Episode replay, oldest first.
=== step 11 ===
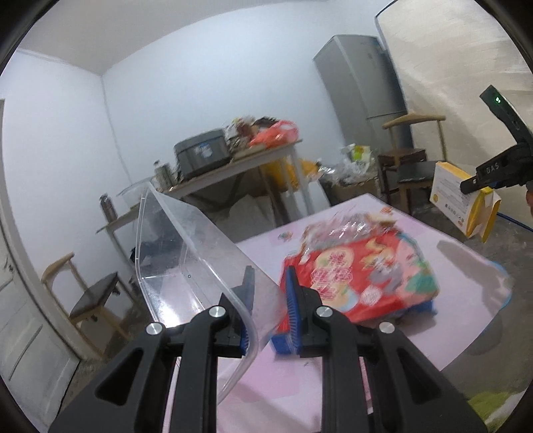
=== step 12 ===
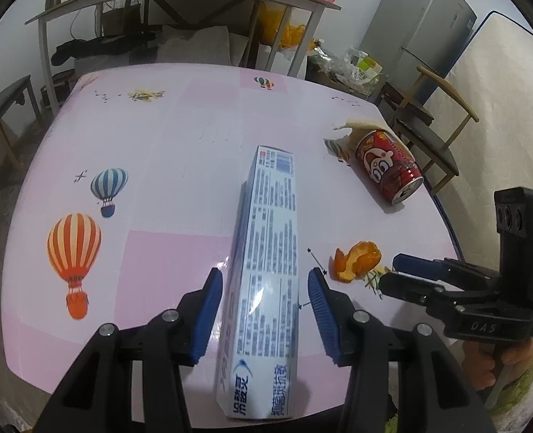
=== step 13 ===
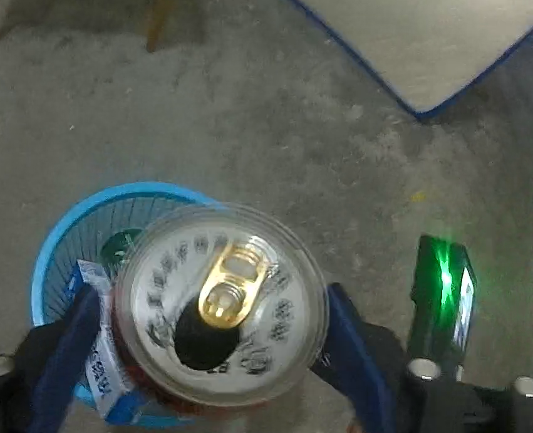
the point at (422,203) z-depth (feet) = 3
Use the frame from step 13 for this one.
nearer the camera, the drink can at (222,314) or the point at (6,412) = point at (6,412)
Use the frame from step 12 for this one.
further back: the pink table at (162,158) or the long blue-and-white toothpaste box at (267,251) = pink table
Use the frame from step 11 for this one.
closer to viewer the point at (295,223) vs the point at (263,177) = point at (295,223)
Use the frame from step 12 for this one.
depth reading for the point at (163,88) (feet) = 1
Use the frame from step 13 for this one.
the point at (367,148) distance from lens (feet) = 3
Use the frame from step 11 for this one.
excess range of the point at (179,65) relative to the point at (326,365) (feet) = 5
